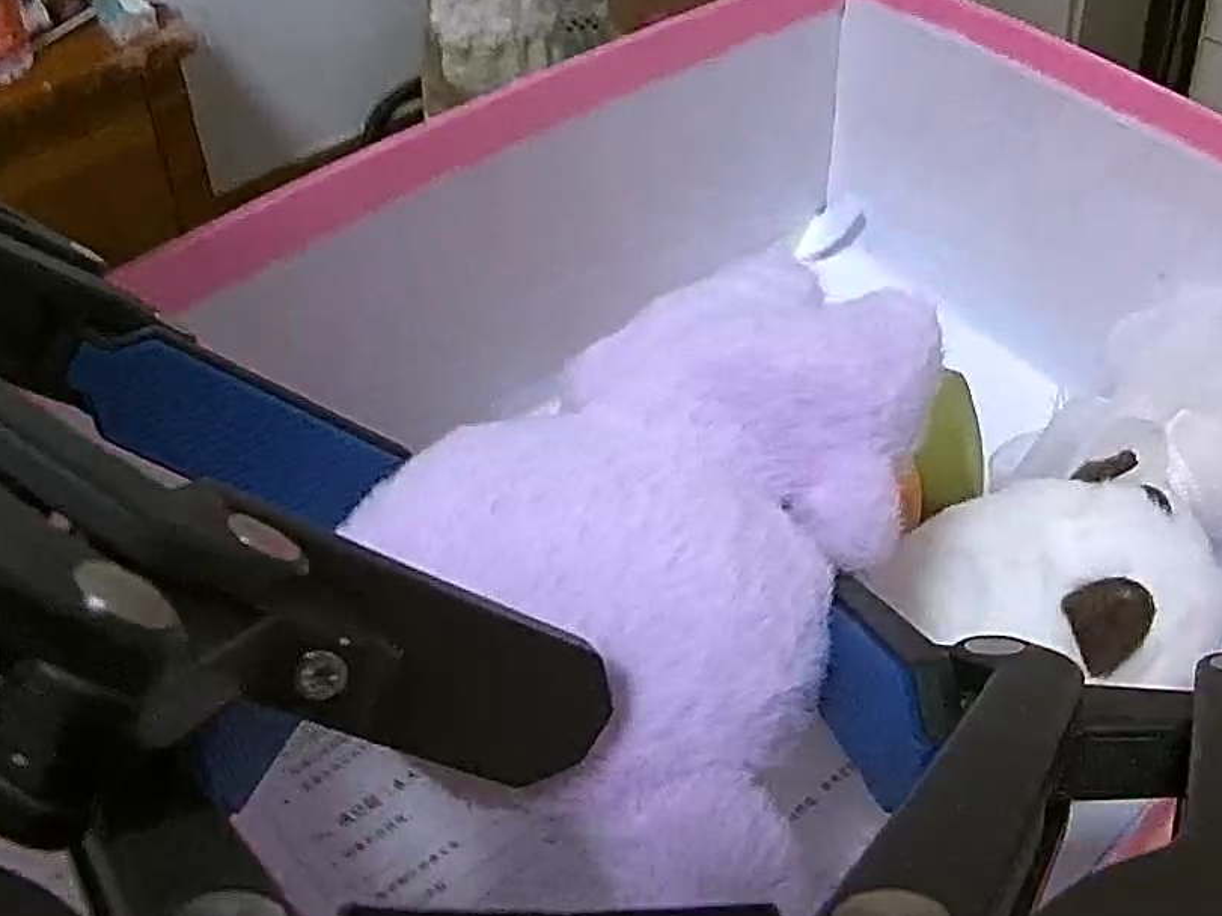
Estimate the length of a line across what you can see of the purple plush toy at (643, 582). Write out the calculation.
Physical span ≈ 6.0 cm
Edge pixels: (372, 493), (827, 643)
Span in the image = √((827 - 372)² + (643 - 493)²) = 479 px
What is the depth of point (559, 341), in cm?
32.3
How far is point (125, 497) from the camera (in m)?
0.081
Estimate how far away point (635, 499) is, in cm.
13.0
